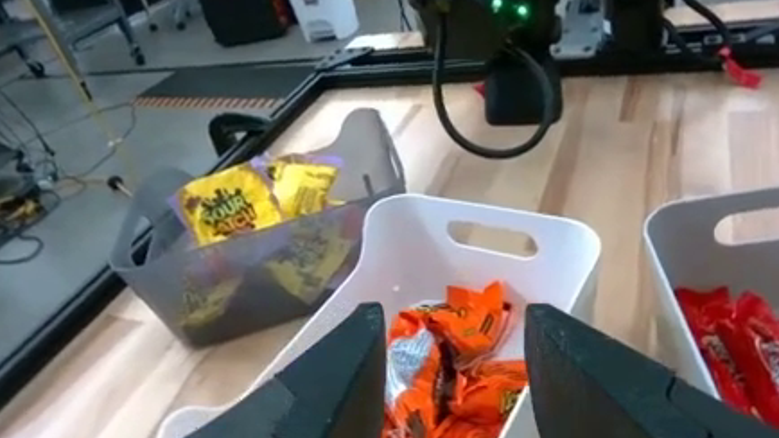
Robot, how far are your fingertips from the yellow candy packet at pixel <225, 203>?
Roughly 33.7cm
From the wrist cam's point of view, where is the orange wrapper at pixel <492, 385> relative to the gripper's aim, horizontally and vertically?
Right: 3.2cm, then down: 11.2cm
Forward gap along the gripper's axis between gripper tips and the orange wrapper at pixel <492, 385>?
Roughly 14.1cm
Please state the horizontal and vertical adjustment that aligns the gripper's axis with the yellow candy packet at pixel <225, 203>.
Left: 13.9cm, then down: 7.1cm
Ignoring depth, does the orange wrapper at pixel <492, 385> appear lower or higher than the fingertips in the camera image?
Lower
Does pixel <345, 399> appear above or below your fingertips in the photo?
Below
